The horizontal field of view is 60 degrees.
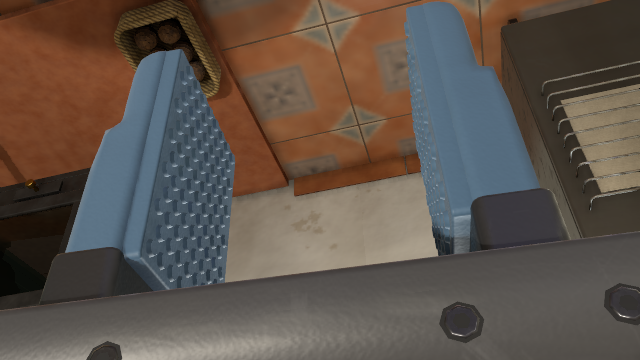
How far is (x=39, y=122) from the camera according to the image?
168.5cm

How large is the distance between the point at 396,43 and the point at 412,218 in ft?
1.804

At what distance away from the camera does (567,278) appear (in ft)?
0.206

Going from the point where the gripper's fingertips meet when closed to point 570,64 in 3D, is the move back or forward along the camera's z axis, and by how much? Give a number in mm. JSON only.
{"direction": "forward", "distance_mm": 1158}

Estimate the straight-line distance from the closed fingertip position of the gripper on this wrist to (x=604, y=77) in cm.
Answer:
129.6

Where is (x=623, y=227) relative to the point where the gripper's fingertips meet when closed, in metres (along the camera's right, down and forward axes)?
(0.559, 0.108, 0.882)

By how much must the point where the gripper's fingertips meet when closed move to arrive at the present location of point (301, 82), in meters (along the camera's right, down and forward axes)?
(-0.052, -0.268, 1.501)

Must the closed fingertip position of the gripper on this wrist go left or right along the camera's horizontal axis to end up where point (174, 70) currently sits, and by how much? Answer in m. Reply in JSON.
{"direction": "left", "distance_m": 0.027}

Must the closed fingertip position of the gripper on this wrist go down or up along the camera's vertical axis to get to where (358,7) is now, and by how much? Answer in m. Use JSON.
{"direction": "up", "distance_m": 0.430}

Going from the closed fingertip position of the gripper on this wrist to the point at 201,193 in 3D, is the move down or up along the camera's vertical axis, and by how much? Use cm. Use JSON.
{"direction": "down", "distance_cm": 2.3}

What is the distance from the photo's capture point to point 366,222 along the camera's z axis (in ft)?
5.846

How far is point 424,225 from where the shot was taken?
1.716 metres

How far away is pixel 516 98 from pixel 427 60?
140.8 centimetres

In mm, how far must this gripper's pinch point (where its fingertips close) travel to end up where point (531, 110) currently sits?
1240

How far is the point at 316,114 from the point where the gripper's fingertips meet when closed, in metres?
1.615

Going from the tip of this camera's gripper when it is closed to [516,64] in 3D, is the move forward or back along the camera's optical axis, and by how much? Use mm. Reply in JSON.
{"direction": "forward", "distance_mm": 1208}

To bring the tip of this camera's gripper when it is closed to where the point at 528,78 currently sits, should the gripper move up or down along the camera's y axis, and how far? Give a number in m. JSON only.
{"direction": "up", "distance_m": 0.218}

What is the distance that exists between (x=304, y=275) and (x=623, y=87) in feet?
4.357

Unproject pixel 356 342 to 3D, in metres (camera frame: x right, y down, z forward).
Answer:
(0.004, 0.019, 0.063)

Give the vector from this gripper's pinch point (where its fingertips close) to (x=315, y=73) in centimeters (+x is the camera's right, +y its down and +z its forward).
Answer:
(-1.1, -29.0, 147.6)
